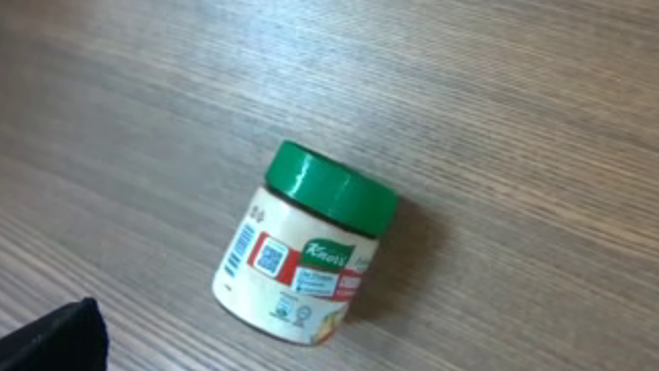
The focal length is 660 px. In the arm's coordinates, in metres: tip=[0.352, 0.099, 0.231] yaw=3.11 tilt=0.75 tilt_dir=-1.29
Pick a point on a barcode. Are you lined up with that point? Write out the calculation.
Barcode: at (244, 242)
Spot straight below the gripper: (561, 301)
Error right in the image: about -0.140 m
Error up in the image: about 0.027 m
Image right, in the arm's axes = (cos(yaw), sin(yaw)) = (cos(3.11), sin(3.11)) = (-1.000, 0.032)
Image up, in the arm's axes = (-sin(yaw), cos(yaw)) = (-0.032, -1.000)
Move = error right * image right + error up * image up = -0.140 * (-1.000, 0.032) + 0.027 * (-0.032, -1.000) = (0.139, -0.031) m
Goal = tip + move = (0.352, 0.099) + (0.139, -0.031) = (0.491, 0.068) m
Length of the move = sqrt(0.139^2 + (-0.031)^2) = 0.142 m
Lined up (within 0.02 m)? 0.142 >= 0.02, so no
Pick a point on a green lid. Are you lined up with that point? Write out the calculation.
Green lid: at (311, 179)
Spot straight below the gripper: (561, 301)
Error right in the image: about -0.105 m
Error up in the image: about 0.055 m
Image right, in the arm's axes = (cos(yaw), sin(yaw)) = (cos(3.11), sin(3.11)) = (-1.000, 0.032)
Image up, in the arm's axes = (-sin(yaw), cos(yaw)) = (-0.032, -1.000)
Move = error right * image right + error up * image up = -0.105 * (-1.000, 0.032) + 0.055 * (-0.032, -1.000) = (0.103, -0.058) m
Goal = tip + move = (0.352, 0.099) + (0.103, -0.058) = (0.455, 0.041) m
Length of the move = sqrt(0.103^2 + (-0.058)^2) = 0.118 m
Lined up (within 0.02 m)? 0.118 >= 0.02, so no
